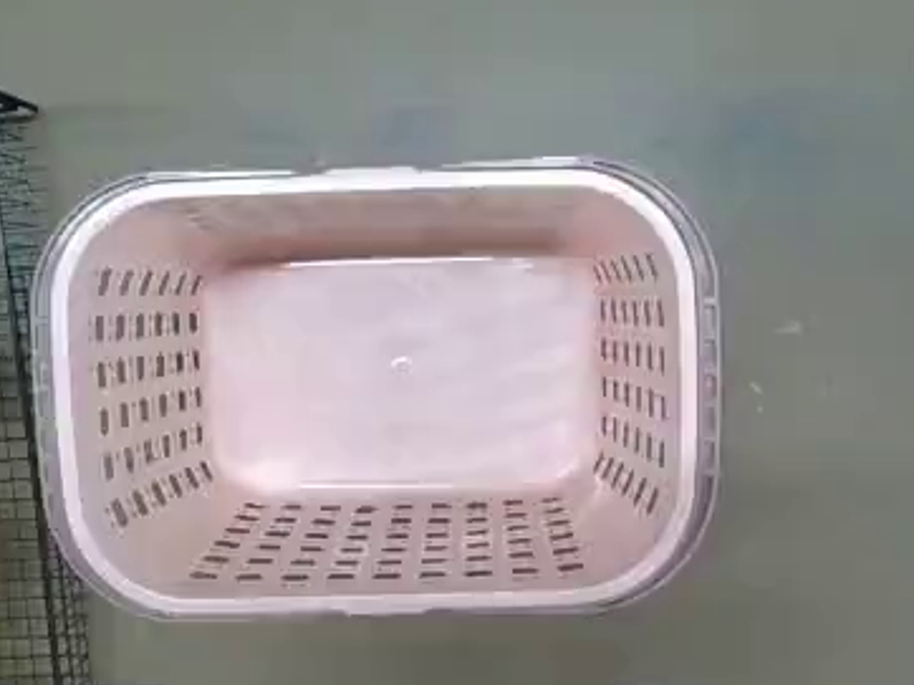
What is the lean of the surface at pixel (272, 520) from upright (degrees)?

8

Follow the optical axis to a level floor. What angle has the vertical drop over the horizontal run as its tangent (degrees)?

88

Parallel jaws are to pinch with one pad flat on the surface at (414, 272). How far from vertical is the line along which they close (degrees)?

2

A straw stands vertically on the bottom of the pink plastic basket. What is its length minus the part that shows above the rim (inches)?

6.7

